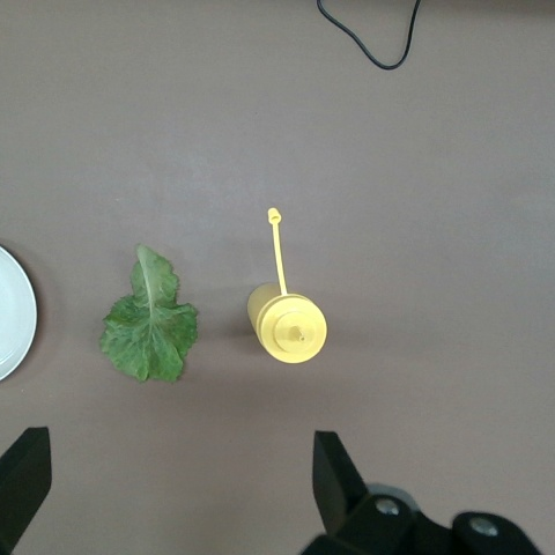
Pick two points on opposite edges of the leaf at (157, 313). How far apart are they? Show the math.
Actual size ≈ 13.8 cm
Endpoints: (129, 374), (175, 276)
Size in the image = √((175 − 129)² + (374 − 276)²) = 108 px
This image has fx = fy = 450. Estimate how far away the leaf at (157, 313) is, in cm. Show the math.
Depth = focal length × actual size ÷ size in the image = 450 × 13.8 ÷ 108 = 57.5 cm
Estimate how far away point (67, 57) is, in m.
0.550
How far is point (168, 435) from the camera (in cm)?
58.7
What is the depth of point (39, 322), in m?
0.574
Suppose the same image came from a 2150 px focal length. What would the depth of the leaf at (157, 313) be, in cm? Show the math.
Depth = focal length × actual size ÷ size in the image = 2150 × 13.8 ÷ 108 = 274.7 cm
